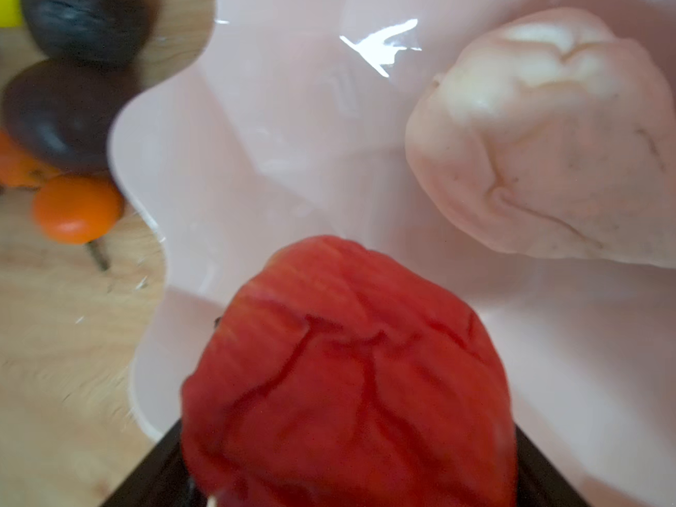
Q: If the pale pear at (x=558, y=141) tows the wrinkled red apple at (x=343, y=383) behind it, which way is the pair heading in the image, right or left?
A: right
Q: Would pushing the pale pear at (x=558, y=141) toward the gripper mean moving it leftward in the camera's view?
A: yes
